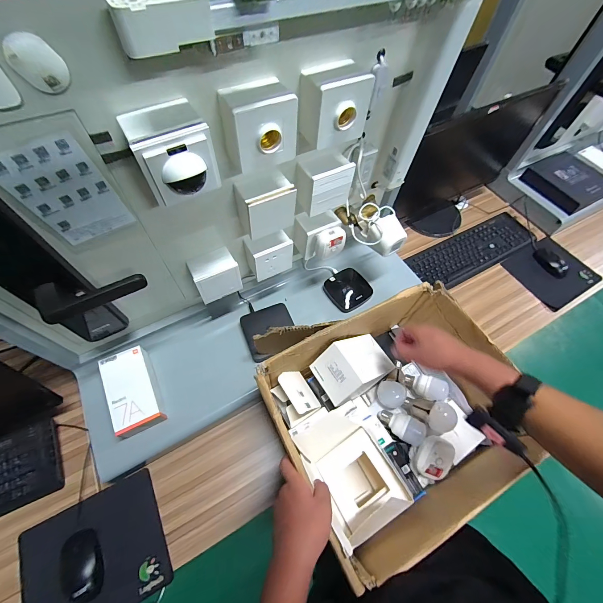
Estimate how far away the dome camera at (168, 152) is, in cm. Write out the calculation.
Edges: (153, 105), (189, 198)
Real span ≈ 12.2 cm
Span in pixels = √((189 − 153)² + (198 − 105)²) = 100 px
Focal length ≈ 300 px
Depth = focal length × real span / span in pixels = 300 × 12.2 / 100 = 36.6 cm
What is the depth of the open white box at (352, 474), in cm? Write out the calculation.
Edges: (302, 422), (375, 533)
Real span ≈ 23.5 cm
Span in pixels = √((375 − 302)² + (533 − 422)²) = 133 px
Depth = focal length × real span / span in pixels = 300 × 23.5 / 133 = 53.0 cm
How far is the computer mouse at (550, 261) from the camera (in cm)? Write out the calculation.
Edges: (534, 249), (566, 275)
Real span ≈ 12.4 cm
Span in pixels = √((566 − 534)² + (275 − 249)²) = 41 px
Depth = focal length × real span / span in pixels = 300 × 12.4 / 41 = 90.7 cm
